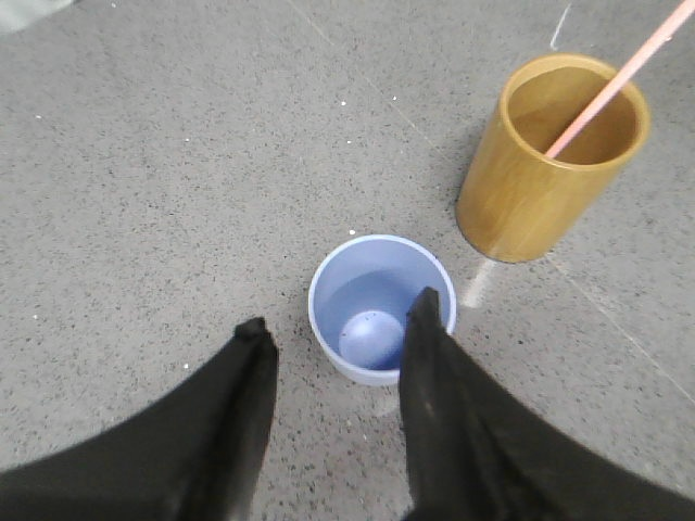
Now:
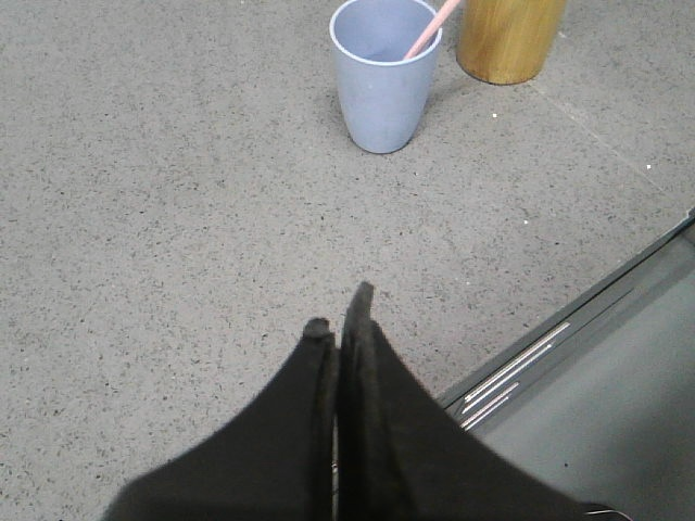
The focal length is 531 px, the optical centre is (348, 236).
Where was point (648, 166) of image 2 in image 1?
[694, 383]
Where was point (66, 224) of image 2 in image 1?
out of view
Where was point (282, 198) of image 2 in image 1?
hidden
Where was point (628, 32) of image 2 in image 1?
[660, 168]
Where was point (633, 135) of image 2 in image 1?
[674, 334]
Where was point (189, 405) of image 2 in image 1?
out of view
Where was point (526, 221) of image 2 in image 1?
hidden
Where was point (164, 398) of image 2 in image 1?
out of view
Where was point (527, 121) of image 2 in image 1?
[548, 317]
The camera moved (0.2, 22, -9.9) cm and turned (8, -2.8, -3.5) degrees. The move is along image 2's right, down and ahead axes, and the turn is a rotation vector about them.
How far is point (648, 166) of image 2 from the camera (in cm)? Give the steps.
Match in image 1: (694, 383)
Lens distortion: small
Without the rotation = (694, 383) rotated by (-8, 2.8, 3.5) degrees = (740, 498)
Parallax in y = 498 - 166 = 332 px
Pixels from centre = 498 - 236 = 262 px
Depth = (focal length × move down - pixels from centre × move ahead) / parallax = (531 × 22 - 262 × (-9.9)) / 332 = (11682 - (-2593.8)) / 332 = 14275.8 / 332 = 43.0 cm
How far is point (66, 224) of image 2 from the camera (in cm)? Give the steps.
Match in image 1: out of view, so can't triangulate
Depth by eye ≈ 41.8 cm
